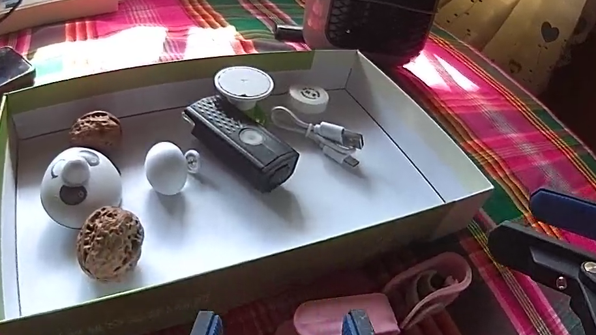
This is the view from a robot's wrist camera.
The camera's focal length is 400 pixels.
> Someone behind the camera is looking at the walnut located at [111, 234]. Which way should they turn their head to see the black remote, right or left?
right
> Does nudging the black remote on its right side, as the camera sees it, move it closer or farther, relative to the walnut?
closer
